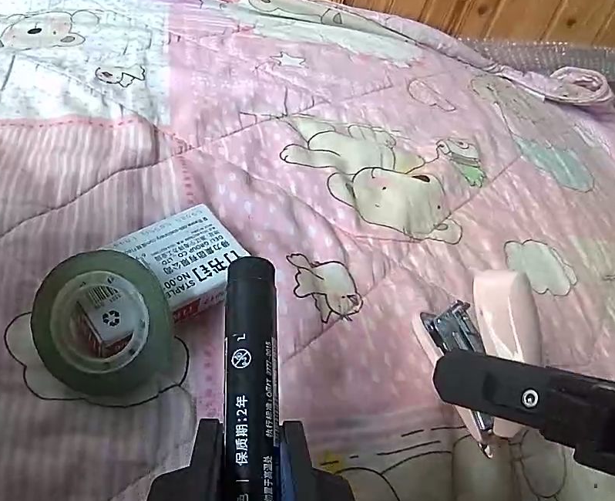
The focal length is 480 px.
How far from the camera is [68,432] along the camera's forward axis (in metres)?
0.13

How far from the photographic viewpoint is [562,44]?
1.768 feet

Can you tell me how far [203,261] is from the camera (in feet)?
0.58

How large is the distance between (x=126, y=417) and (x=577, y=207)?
38.0 centimetres

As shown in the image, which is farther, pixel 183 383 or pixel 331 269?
pixel 331 269

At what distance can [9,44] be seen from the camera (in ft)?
0.93

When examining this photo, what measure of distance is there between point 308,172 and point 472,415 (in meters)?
0.15

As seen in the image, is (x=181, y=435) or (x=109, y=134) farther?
(x=109, y=134)

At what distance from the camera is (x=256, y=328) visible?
4.70 inches

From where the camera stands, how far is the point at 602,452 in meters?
0.09

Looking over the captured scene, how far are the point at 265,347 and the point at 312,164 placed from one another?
0.547 ft

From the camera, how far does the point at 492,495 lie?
0.16m

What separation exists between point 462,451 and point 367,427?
1.69 inches

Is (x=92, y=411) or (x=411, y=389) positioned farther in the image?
(x=411, y=389)

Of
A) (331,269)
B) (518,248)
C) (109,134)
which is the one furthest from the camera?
(518,248)

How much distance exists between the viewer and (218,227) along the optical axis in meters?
0.19

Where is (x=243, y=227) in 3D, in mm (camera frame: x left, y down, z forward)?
(29, -11, 216)

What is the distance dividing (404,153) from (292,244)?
0.435ft

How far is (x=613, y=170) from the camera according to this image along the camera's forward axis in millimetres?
471

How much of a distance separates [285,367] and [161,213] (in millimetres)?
90

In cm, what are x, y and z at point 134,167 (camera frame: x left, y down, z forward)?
(8.5, -4.3, 22.3)

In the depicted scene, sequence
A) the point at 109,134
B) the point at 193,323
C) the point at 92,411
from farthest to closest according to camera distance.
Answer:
the point at 109,134 → the point at 193,323 → the point at 92,411

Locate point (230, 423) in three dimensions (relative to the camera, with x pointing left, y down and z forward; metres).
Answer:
(0.018, 0.041, 0.106)
